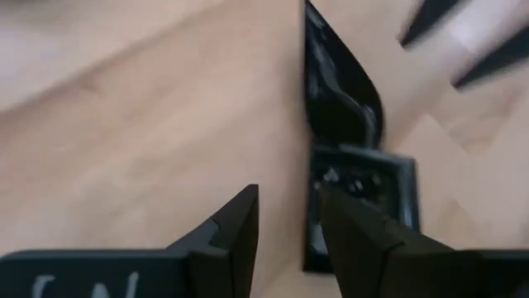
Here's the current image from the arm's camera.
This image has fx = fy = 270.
Input: After going 4 centimetres forward, am I still short of the teardrop plate at pixel (339, 91)?
Output: yes
Input: Where do I need to move, side to side and up and down, to be pointing at the teardrop plate at pixel (339, 91)? A rough figure will do. Spell it out.
Output: right: three centimetres; up: four centimetres
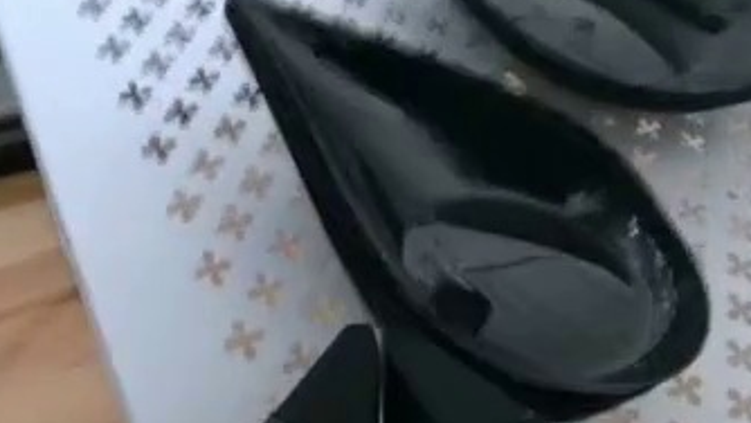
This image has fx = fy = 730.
Input: After going 1 centimetre forward, am I still short of the teardrop plate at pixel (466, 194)?
Output: yes
Input: Where do I need to move, side to side and up and down, to be pointing at the teardrop plate? A rough figure will do. Spell it out.
Output: right: two centimetres; up: two centimetres
